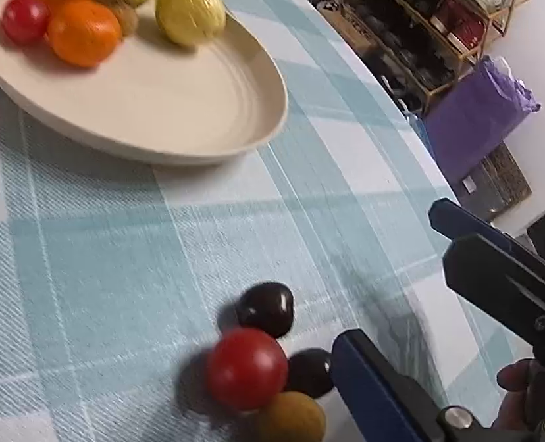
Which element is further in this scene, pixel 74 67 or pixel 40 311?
pixel 74 67

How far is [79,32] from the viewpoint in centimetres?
19.1

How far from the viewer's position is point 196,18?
0.849 ft

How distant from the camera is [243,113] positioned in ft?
0.909

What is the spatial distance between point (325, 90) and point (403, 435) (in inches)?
14.36

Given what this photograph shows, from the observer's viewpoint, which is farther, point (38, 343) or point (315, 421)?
point (315, 421)

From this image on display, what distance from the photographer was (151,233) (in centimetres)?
18.7

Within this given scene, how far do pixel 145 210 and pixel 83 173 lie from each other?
0.036m

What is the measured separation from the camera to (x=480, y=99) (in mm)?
1437

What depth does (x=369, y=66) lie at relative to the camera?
5.902ft

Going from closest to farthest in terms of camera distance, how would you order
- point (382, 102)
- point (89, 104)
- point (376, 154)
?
point (89, 104)
point (376, 154)
point (382, 102)

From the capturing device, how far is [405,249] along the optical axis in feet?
1.052

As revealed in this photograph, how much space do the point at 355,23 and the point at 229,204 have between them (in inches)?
73.50

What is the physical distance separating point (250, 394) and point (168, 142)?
5.64 inches

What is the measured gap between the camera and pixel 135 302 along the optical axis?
164 millimetres

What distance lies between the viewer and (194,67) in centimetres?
27.7

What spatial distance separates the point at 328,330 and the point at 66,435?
0.489 feet

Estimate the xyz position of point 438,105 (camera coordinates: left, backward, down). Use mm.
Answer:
(-764, -1645, -488)

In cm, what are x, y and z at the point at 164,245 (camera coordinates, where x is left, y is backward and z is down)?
(5.1, -18.8, 1.2)

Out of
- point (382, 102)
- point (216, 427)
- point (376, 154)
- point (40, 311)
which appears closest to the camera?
point (40, 311)

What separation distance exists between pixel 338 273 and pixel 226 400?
128 mm

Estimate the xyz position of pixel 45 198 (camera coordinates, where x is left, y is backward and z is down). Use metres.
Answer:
(0.101, -0.161, -0.010)
